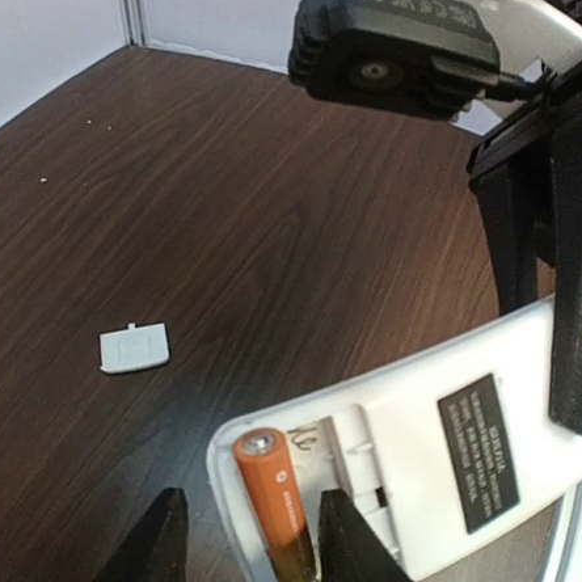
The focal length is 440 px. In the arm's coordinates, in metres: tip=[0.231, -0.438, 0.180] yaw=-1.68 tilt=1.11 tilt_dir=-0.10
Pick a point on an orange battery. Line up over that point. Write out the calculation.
Orange battery: pixel (261, 454)
Spot straight below the gripper: (254, 509)
Offset right in the picture ≈ 0.001 m
Offset up in the picture ≈ 0.007 m
Picture right, in the arm's axes = (cos(yaw), sin(yaw)) = (cos(-1.68), sin(-1.68)) = (-0.109, -0.994)
Picture up, in the arm's axes = (-sin(yaw), cos(yaw)) = (0.994, -0.109)
Move = offset right × picture right + offset up × picture up = 0.001 × (-0.109, -0.994) + 0.007 × (0.994, -0.109) = (0.007, -0.002) m
New position = tip + move = (0.231, -0.438) + (0.007, -0.002) = (0.238, -0.440) m
Distance to move = √(0.007² + (-0.002)²) = 0.007 m
Lined up before moving (within 0.02 m)? 0.007 < 0.02, so yes
